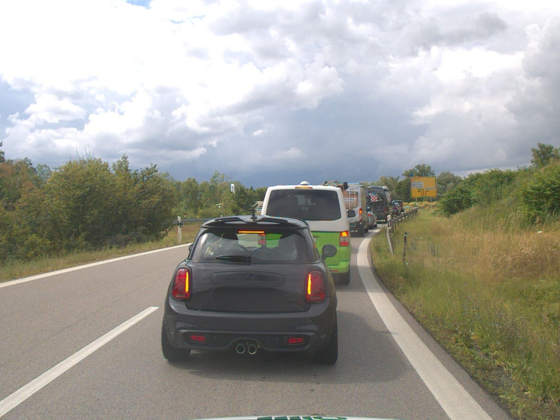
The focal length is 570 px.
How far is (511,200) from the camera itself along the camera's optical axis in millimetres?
31723

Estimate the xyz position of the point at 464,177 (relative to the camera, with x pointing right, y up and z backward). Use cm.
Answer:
(2437, 410, -7497)

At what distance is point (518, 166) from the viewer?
63.7 meters

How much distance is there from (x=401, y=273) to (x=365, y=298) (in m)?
3.48

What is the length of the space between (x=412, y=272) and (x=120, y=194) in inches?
767

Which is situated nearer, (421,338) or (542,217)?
(421,338)

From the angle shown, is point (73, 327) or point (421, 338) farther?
point (73, 327)

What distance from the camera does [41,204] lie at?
94.4 feet

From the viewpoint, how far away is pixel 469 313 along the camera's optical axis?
822 cm

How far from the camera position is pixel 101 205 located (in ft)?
91.7

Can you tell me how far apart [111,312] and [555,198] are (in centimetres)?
2106

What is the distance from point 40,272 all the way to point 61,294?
3630 millimetres

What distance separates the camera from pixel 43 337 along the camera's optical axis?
6.61 m

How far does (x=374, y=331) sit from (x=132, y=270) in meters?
8.17

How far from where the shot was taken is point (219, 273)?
5253 millimetres

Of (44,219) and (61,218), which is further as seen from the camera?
(61,218)

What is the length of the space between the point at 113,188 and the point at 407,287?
20.3 m

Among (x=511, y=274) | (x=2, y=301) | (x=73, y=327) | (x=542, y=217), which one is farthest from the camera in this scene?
(x=542, y=217)

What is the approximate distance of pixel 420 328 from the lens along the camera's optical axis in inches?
288

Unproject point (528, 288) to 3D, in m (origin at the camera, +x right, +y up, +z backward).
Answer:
(4.87, -1.47, -11.15)

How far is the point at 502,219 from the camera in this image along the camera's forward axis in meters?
27.1

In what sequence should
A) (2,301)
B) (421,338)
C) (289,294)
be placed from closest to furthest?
(289,294) < (421,338) < (2,301)

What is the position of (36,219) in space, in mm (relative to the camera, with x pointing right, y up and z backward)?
(-10747, -427, -24801)
